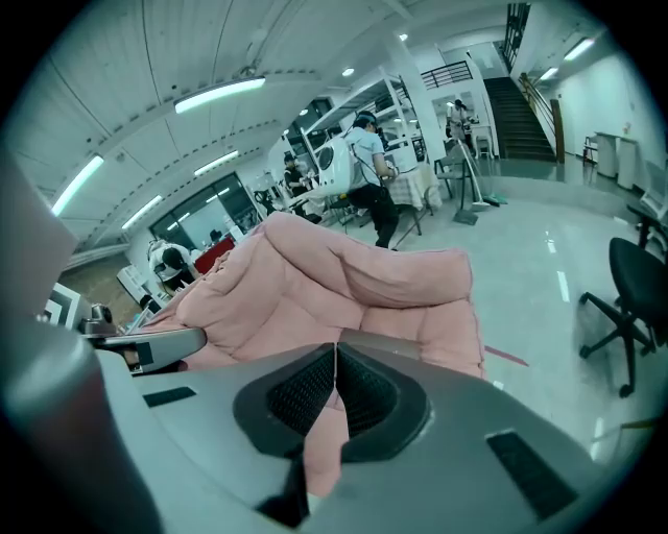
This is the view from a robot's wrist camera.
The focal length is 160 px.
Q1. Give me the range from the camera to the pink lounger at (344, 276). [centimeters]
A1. 55.6

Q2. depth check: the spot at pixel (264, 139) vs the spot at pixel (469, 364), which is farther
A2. spot at pixel (264, 139)

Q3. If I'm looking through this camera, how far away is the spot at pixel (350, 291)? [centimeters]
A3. 56.4

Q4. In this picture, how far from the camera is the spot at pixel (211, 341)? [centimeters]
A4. 30.1

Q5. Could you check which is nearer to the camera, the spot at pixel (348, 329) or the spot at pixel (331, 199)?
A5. spot at pixel (348, 329)

